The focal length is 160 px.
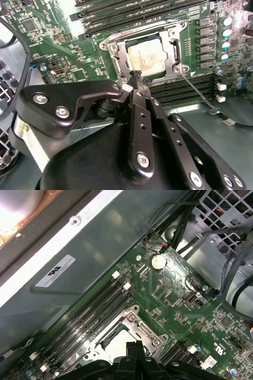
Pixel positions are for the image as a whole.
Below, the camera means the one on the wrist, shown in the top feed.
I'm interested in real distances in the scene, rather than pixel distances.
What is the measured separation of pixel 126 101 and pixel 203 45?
0.431 feet

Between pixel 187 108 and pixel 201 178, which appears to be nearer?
pixel 201 178

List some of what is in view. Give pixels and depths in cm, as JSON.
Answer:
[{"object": "cpu cover", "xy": [172, 44], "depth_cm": 18.1}]

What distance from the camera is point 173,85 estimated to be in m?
0.218

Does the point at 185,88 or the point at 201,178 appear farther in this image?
the point at 185,88

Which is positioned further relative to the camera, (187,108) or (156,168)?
(187,108)

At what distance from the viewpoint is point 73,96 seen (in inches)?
3.32

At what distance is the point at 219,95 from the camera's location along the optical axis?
210 millimetres

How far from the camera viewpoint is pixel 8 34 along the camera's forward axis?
0.646ft

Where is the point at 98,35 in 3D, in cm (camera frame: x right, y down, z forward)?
(-3.1, -6.8, 18.3)

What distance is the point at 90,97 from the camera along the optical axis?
0.093 m

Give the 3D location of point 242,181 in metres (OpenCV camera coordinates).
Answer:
(0.060, 0.045, 0.081)

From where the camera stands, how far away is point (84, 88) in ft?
0.310

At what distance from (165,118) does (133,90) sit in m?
0.032

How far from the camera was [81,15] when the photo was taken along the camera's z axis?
169mm

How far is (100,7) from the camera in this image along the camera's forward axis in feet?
0.535

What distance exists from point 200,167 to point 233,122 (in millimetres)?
141
